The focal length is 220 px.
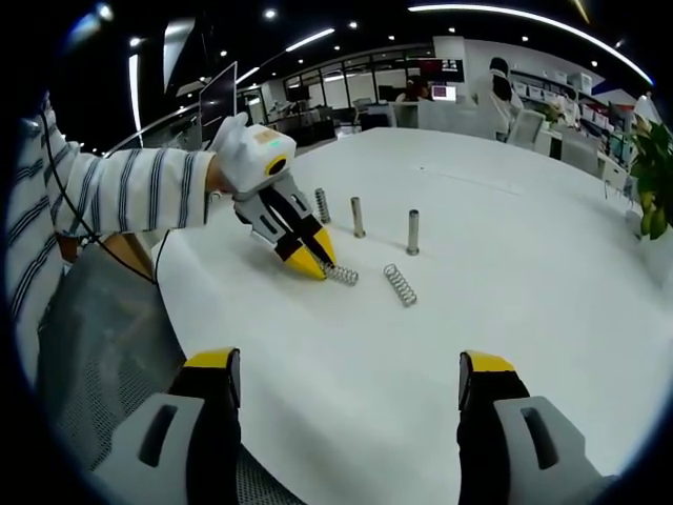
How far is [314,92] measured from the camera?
184.41 inches

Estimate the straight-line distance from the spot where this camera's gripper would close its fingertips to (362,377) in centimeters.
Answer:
5.8

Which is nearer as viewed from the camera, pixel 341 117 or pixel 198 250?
pixel 198 250

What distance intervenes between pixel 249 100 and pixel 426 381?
6.578 meters

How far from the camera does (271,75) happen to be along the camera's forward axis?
433.0 centimetres

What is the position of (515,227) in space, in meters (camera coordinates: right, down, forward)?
(0.273, -0.048, 0.279)

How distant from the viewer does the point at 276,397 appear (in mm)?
160

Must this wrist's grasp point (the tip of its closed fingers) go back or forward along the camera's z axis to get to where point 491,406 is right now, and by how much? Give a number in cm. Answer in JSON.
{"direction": "back", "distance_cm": 8.1}

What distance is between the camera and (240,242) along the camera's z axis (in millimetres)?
362

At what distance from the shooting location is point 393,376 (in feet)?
0.537

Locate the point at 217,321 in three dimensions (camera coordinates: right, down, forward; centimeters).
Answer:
(-15.8, 7.9, 23.4)

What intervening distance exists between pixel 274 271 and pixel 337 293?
0.098 metres

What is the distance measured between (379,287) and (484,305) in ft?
0.386

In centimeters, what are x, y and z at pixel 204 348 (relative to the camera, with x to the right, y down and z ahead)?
(-16.2, 10.5, 20.4)

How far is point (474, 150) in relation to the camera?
60.7cm

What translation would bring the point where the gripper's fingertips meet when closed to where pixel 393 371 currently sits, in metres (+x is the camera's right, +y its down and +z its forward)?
(0.036, 0.034, 0.041)

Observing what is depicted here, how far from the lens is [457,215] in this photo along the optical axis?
324 mm

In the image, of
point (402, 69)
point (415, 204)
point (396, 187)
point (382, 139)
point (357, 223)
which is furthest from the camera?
point (402, 69)

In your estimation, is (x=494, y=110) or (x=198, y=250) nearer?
(x=198, y=250)

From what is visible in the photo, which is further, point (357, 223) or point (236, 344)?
point (357, 223)

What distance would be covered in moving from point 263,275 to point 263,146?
0.558 ft

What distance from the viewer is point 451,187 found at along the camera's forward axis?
0.402m

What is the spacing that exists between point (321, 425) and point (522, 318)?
216 mm

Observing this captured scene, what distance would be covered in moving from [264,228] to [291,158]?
0.081 m

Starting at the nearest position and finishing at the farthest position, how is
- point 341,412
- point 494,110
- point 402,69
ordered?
point 341,412 → point 494,110 → point 402,69

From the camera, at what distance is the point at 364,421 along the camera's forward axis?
13.8 cm

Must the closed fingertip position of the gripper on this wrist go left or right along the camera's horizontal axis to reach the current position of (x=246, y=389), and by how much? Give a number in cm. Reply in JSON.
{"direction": "left", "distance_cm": 9.6}
